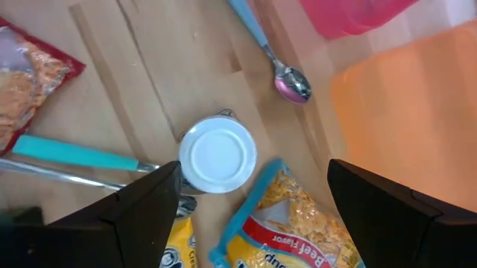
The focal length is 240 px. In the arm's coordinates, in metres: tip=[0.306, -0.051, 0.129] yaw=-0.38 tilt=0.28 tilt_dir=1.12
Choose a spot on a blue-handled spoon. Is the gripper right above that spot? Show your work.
Blue-handled spoon: pixel (291, 83)
Where the gripper would land: (253, 159)
Gap right in the picture ~ 0.044 m
Gap up in the picture ~ 0.055 m
Picture right, in the arm's axes = (cos(yaw), sin(yaw)) = (cos(-0.38), sin(-0.38)) = (0.929, -0.371)
Picture up, in the arm's axes = (-sin(yaw), cos(yaw)) = (0.371, 0.929)
Move = gap right * picture right + gap up * picture up = 0.044 * (0.929, -0.371) + 0.055 * (0.371, 0.929) = (0.061, 0.035) m
Goal = tip + move = (0.306, -0.051) + (0.061, 0.035) = (0.367, -0.016) m
Length of the move = sqrt(0.061**2 + 0.035**2) = 0.070 m
Lined up (within 0.02 m)? 0.070 >= 0.02, so no
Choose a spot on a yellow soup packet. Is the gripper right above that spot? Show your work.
Yellow soup packet: pixel (294, 224)
Where the gripper would land: (253, 159)
Gap right in the picture ~ 0.045 m
Gap up in the picture ~ -0.074 m
Picture right, in the arm's axes = (cos(yaw), sin(yaw)) = (cos(-0.38), sin(-0.38)) = (0.929, -0.371)
Picture up, in the arm's axes = (-sin(yaw), cos(yaw)) = (0.371, 0.929)
Move = gap right * picture right + gap up * picture up = 0.045 * (0.929, -0.371) + (-0.074) * (0.371, 0.929) = (0.014, -0.085) m
Goal = tip + move = (0.306, -0.051) + (0.014, -0.085) = (0.320, -0.136) m
Length of the move = sqrt(0.014**2 + (-0.085)**2) = 0.086 m
Lined up (within 0.02 m)? 0.086 >= 0.02, so no
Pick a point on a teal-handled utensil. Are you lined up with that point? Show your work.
Teal-handled utensil: pixel (71, 155)
Where the gripper would land: (253, 159)
Gap right in the picture ~ -0.164 m
Gap up in the picture ~ -0.014 m
Picture right, in the arm's axes = (cos(yaw), sin(yaw)) = (cos(-0.38), sin(-0.38)) = (0.929, -0.371)
Picture up, in the arm's axes = (-sin(yaw), cos(yaw)) = (0.371, 0.929)
Move = gap right * picture right + gap up * picture up = -0.164 * (0.929, -0.371) + (-0.014) * (0.371, 0.929) = (-0.158, 0.048) m
Goal = tip + move = (0.306, -0.051) + (-0.158, 0.048) = (0.148, -0.003) m
Length of the move = sqrt((-0.158)**2 + 0.048**2) = 0.165 m
Lined up (within 0.02 m)? 0.165 >= 0.02, so no
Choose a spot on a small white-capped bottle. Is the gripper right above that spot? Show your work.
Small white-capped bottle: pixel (218, 157)
Where the gripper would land: (253, 159)
Gap right in the picture ~ -0.021 m
Gap up in the picture ~ 0.001 m
Picture right, in the arm's axes = (cos(yaw), sin(yaw)) = (cos(-0.38), sin(-0.38)) = (0.929, -0.371)
Picture up, in the arm's axes = (-sin(yaw), cos(yaw)) = (0.371, 0.929)
Move = gap right * picture right + gap up * picture up = -0.021 * (0.929, -0.371) + 0.001 * (0.371, 0.929) = (-0.019, 0.009) m
Goal = tip + move = (0.306, -0.051) + (-0.019, 0.009) = (0.287, -0.042) m
Length of the move = sqrt((-0.019)**2 + 0.009**2) = 0.021 m
Lined up (within 0.02 m)? 0.021 >= 0.02, so no
